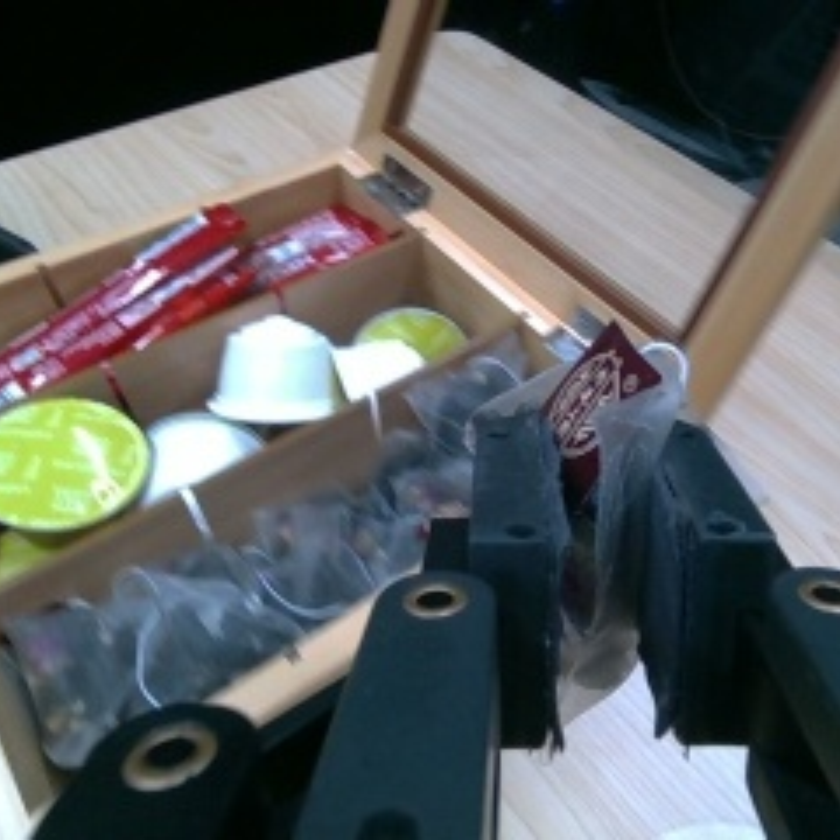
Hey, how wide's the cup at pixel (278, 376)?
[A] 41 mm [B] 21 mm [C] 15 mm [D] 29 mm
A
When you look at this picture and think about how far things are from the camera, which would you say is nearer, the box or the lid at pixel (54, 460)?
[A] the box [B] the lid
B
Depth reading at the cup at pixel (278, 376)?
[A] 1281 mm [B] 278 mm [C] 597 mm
B
